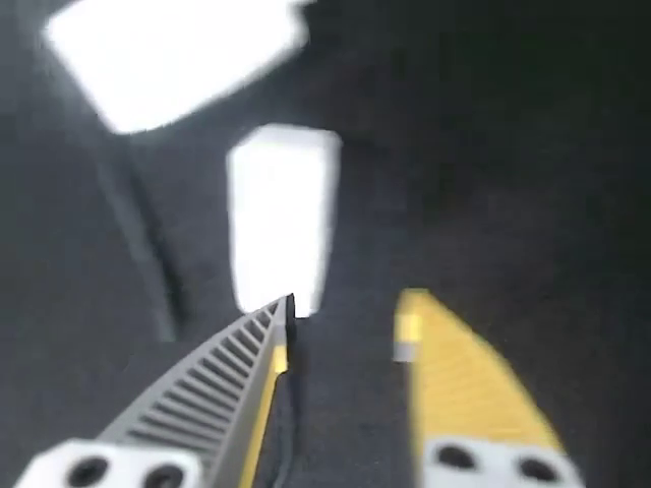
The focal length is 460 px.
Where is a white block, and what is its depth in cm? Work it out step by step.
Position in the image: (283, 207)
Edges: (229, 215), (331, 224)
Size in pixels = sqrt((331 - 229)^2 + (224 - 215)^2) = 102 px
Real size ≈ 3.2 cm
Distance = focal length * real size / size in pixels = 460 * 3.2 / 102 = 14.4 cm
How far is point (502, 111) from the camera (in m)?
0.130
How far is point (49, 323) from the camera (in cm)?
16.6
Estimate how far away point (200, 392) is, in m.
0.093
